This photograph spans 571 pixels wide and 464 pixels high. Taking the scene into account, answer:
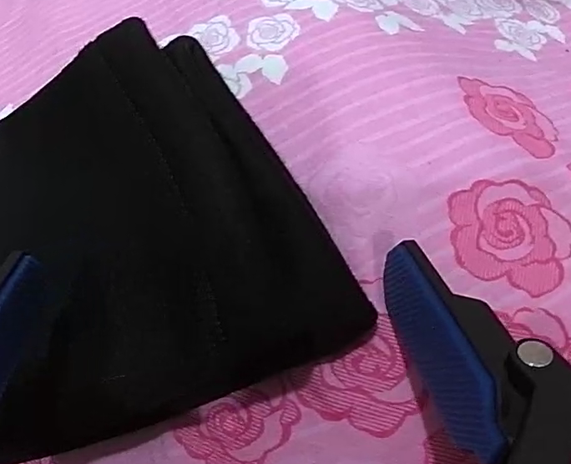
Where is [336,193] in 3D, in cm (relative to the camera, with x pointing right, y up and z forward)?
(1.4, 1.0, 13.9)

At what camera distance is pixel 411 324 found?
0.346 feet

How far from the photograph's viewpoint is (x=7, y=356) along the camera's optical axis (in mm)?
92

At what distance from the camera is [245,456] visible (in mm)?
112

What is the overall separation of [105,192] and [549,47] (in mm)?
188

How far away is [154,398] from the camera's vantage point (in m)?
0.119

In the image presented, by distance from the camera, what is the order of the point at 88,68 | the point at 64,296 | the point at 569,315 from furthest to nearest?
the point at 88,68
the point at 64,296
the point at 569,315

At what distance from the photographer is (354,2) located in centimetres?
17.5

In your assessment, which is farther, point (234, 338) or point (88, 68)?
point (88, 68)

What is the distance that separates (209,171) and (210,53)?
6.4 centimetres

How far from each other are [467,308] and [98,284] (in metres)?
0.092

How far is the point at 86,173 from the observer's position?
14.6 cm

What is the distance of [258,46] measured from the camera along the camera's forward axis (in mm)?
171

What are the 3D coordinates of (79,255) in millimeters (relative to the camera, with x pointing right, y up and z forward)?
(-57, -8, 137)

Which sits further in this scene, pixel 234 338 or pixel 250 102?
pixel 250 102

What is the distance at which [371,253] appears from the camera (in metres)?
0.129

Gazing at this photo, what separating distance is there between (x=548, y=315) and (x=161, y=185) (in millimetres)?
105

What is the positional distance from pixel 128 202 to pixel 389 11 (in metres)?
0.119

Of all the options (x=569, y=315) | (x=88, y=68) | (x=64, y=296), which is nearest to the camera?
(x=569, y=315)

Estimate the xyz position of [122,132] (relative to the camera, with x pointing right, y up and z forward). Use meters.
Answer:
(-0.048, 0.029, 0.144)

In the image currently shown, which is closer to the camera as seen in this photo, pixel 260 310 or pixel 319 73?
pixel 260 310

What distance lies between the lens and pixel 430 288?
3.94 inches

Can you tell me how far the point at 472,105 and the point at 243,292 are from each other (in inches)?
3.57
